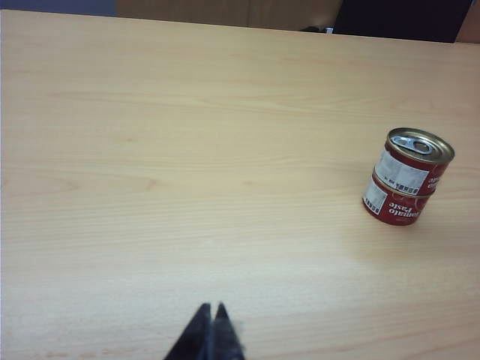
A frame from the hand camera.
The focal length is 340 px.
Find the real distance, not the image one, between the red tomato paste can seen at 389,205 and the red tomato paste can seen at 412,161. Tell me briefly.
About 1.8 inches.
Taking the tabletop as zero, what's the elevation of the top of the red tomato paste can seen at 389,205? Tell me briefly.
Its top is 1.3 inches up.
